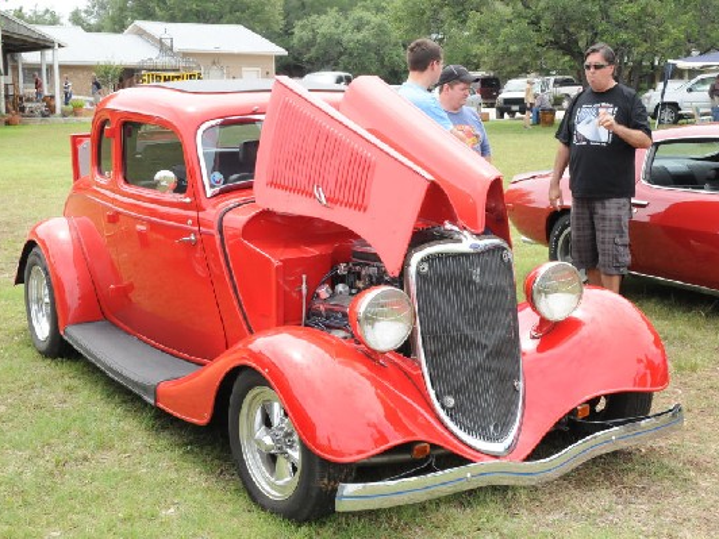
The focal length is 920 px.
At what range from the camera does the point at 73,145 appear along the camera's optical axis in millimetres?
6352

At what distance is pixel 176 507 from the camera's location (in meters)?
3.83

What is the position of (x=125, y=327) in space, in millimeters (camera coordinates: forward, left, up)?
(5464, 1404, -348)

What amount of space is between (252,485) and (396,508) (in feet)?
1.98

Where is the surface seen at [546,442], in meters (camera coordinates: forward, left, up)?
(4.35, -0.89, -0.82)

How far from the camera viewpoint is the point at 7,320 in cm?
678

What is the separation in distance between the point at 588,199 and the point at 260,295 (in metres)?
2.71

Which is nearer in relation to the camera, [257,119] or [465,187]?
[465,187]

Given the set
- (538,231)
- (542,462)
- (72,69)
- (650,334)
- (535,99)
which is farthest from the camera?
(72,69)

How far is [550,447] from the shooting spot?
4.30 meters

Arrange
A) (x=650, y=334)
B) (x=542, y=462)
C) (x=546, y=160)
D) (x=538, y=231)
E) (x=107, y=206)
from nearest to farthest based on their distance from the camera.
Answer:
1. (x=542, y=462)
2. (x=650, y=334)
3. (x=107, y=206)
4. (x=538, y=231)
5. (x=546, y=160)

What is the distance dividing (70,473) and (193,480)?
0.59 meters

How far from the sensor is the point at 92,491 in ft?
13.0

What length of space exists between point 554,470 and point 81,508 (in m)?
1.95

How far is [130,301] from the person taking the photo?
5359 millimetres

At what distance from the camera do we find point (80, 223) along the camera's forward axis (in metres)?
5.79

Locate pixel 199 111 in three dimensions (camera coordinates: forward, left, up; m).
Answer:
(4.79, 0.84, 0.83)

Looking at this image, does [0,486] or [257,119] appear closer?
[0,486]

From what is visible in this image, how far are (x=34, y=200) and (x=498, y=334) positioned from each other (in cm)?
1065

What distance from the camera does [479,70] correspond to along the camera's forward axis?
5991 cm

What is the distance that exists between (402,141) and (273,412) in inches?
51.6

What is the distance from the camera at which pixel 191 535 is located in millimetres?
3588

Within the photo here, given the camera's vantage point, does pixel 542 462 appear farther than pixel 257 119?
No
